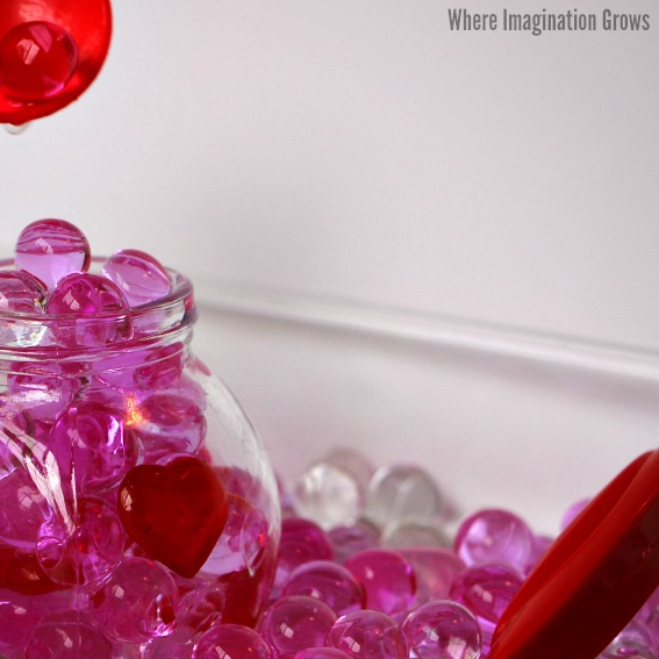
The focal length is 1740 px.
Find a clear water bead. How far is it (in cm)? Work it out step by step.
Position in the image: (402, 495)
Edge pixels: (367, 494), (442, 498)
Size in pixels = √((442 - 367)² + (498 - 494)²) = 75 px
Real size ≈ 1.4 cm
Depth = focal length × real size / size in pixels = 1740 × 1.4 / 75 = 32.5 cm
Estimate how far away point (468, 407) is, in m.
0.334
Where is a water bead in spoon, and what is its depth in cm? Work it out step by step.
Position in the image: (36, 61)
Edge pixels: (5, 91), (67, 31)
Size in pixels = √((67 - 5)² + (91 - 31)²) = 86 px
Real size ≈ 1.4 cm
Depth = focal length × real size / size in pixels = 1740 × 1.4 / 86 = 28.3 cm
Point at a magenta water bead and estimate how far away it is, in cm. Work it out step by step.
Position in the image: (51, 250)
Edge pixels: (14, 250), (88, 251)
Size in pixels = √((88 - 14)² + (251 - 250)²) = 74 px
Real size ≈ 1.2 cm
Depth = focal length × real size / size in pixels = 1740 × 1.2 / 74 = 28.2 cm
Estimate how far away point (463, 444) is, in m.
0.337
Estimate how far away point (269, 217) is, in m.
0.353
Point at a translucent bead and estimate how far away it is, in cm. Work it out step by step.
Position in the image: (92, 445)
Edge pixels: (69, 406), (114, 485)
Size in pixels = √((114 - 69)² + (485 - 406)²) = 91 px
Real size ≈ 1.3 cm
Depth = focal length × real size / size in pixels = 1740 × 1.3 / 91 = 24.9 cm
